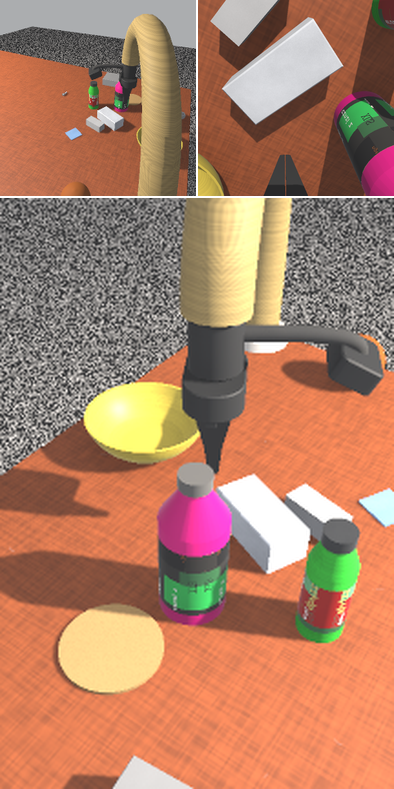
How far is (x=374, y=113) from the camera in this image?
0.601 feet

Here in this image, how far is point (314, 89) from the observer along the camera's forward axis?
22.5cm

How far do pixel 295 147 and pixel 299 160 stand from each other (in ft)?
0.073

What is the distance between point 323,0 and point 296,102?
11.1 centimetres

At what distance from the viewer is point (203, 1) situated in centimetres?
18.2

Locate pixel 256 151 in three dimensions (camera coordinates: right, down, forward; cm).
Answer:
(-5.3, 7.2, 25.7)

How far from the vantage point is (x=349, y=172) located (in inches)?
11.01

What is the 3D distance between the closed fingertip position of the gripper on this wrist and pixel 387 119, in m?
0.093

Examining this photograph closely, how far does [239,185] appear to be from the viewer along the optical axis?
28.1cm

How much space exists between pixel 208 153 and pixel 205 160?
0.033m

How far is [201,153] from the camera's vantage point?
0.255m

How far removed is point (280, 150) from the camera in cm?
25.8

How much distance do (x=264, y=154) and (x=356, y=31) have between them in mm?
186

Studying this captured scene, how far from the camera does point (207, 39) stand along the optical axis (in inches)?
7.71

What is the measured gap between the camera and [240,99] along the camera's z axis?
18.1 centimetres

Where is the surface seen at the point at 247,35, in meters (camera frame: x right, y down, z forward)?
(-0.043, -0.055, 0.170)

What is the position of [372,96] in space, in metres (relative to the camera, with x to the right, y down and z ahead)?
(0.083, -0.001, 0.214)

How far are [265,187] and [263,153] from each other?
0.064 meters
